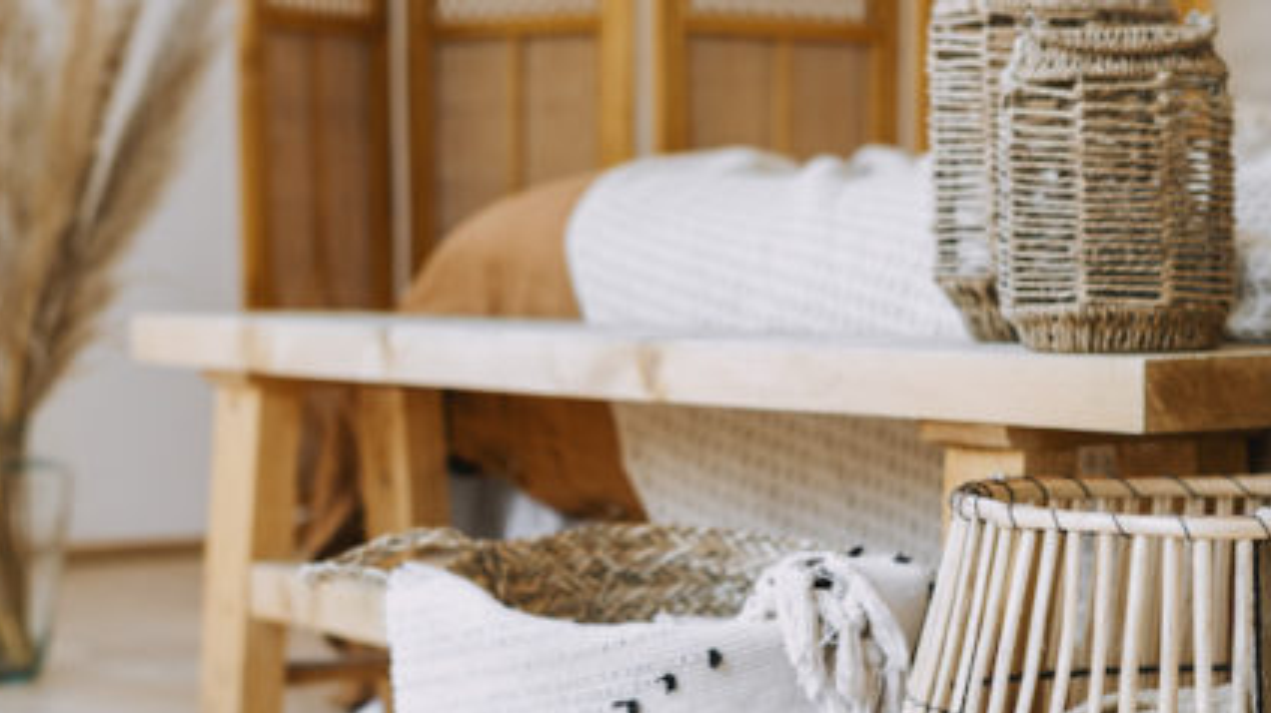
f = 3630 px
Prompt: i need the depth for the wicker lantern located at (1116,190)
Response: 2.77 m.

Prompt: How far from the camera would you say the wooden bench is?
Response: 3.09 m.

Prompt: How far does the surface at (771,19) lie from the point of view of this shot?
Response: 5.41 m.

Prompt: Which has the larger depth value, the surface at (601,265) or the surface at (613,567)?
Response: The surface at (601,265).

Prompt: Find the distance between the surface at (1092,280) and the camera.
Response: 2.78 m.

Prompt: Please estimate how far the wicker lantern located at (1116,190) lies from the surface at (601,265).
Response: 1.03 m.

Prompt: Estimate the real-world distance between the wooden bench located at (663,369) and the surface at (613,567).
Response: 0.18 m.

